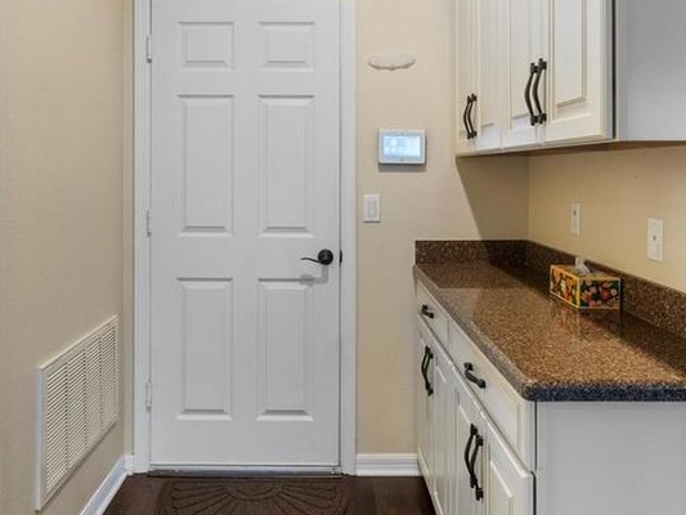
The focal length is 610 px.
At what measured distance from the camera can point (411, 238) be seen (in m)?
2.81

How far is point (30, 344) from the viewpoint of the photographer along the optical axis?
1.89m

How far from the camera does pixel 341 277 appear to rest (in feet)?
9.17

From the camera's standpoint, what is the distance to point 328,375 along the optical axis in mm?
2849

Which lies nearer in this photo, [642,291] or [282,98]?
[642,291]

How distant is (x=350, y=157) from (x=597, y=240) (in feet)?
3.62

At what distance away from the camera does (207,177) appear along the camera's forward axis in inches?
108

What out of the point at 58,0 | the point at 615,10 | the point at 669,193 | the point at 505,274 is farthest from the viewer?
the point at 505,274

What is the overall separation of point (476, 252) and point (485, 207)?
21 centimetres

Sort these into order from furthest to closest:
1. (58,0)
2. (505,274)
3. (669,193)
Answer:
1. (505,274)
2. (58,0)
3. (669,193)

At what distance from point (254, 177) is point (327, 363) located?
912 millimetres

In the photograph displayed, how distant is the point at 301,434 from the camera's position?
9.43ft

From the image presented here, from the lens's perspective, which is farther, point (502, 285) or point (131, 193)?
point (131, 193)

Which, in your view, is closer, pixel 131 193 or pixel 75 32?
pixel 75 32

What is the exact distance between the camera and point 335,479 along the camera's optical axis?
2.82 meters

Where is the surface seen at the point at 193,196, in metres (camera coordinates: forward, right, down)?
(2.75, -0.69, -0.28)

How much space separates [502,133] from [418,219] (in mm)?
833

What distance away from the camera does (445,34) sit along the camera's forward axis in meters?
2.71

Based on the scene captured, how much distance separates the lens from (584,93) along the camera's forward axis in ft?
4.48

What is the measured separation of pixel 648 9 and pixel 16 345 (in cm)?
186

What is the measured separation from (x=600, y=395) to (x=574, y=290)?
0.74 m

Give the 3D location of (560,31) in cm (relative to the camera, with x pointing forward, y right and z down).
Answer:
(148, 53, -56)

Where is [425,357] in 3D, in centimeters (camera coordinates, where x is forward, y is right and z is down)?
(248, 32, 38)
